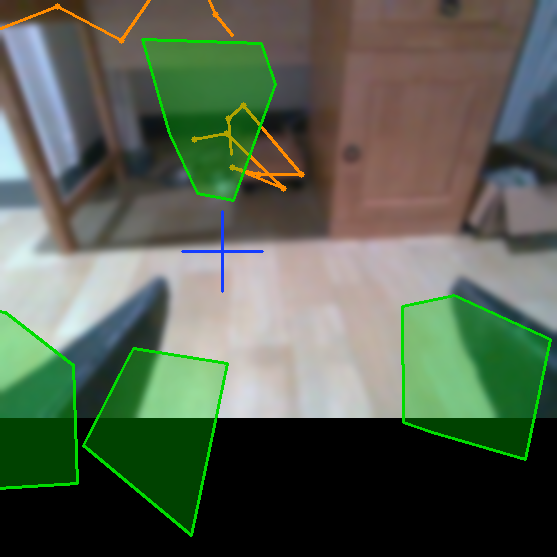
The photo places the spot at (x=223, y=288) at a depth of 0.88 metres.
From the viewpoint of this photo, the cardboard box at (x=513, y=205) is 0.98 metres away.
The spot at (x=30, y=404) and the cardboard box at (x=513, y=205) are 1.16 metres apart.
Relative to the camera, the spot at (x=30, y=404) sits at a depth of 0.06 metres.
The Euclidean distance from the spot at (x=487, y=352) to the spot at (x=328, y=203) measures 0.98 metres.
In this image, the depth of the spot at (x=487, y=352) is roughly 0.09 metres.
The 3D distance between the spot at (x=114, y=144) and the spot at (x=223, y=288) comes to 0.79 metres.
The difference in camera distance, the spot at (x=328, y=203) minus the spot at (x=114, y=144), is -0.24 metres.
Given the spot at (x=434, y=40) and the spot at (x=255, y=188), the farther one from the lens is the spot at (x=255, y=188).
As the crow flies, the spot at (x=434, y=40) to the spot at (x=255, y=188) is 0.78 metres.
